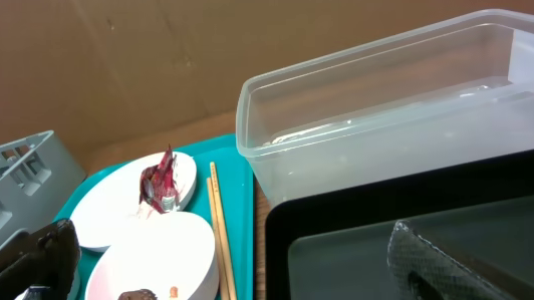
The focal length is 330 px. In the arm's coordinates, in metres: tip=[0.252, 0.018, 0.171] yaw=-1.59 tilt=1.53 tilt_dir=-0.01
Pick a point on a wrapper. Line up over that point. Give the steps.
Wrapper: at (160, 185)
Where the gripper would land: below the image
Gap right in the image ≈ -0.152 m
Gap up in the image ≈ 0.269 m
Image right, in the arm's axes = (cos(yaw), sin(yaw)) = (cos(-1.59), sin(-1.59)) = (-0.019, -1.000)
Image up, in the arm's axes = (-sin(yaw), cos(yaw)) = (1.000, -0.019)
Move = gap right × image right + gap up × image up = -0.152 × (-0.019, -1.000) + 0.269 × (1.000, -0.019) = (0.272, 0.147) m
Target = tip + move = (0.252, 0.018) + (0.272, 0.147) = (0.524, 0.165) m
Length of the move = √(0.272² + 0.147²) = 0.309 m
Lined up to begin with (within 0.02 m)? 0.309 ≥ 0.02, so no
